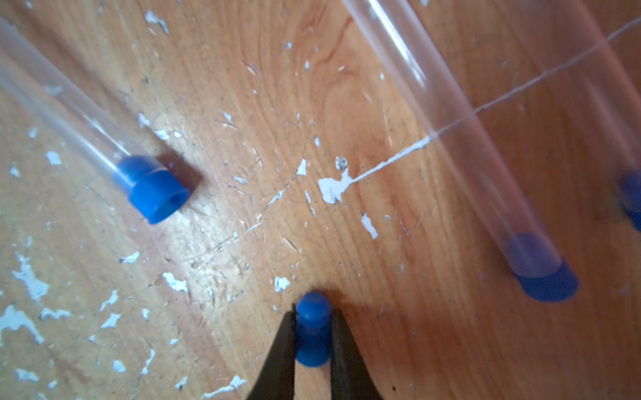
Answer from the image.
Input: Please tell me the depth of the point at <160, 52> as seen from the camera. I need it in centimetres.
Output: 8.1 centimeters.
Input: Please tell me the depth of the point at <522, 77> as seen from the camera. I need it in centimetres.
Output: 8.1 centimeters.
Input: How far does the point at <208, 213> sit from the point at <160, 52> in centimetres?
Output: 5.7 centimeters.
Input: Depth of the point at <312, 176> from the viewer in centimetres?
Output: 8.8 centimeters.
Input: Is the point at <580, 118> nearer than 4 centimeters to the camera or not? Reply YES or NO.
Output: NO.
